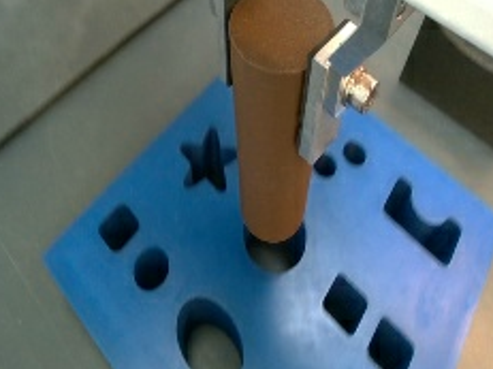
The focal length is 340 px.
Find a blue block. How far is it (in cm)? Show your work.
Position in the image: (366, 333)
Opposite edges: (65, 233), (470, 319)
Apparent span = sqrt((470 - 65)**2 + (319 - 233)**2) = 414 px
Physical span ~ 26.9 cm
Depth = focal length * physical span / apparent span = 340 * 26.9 / 414 = 22.1 cm
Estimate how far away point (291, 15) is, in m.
0.134
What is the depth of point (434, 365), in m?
0.198
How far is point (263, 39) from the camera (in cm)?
12.8
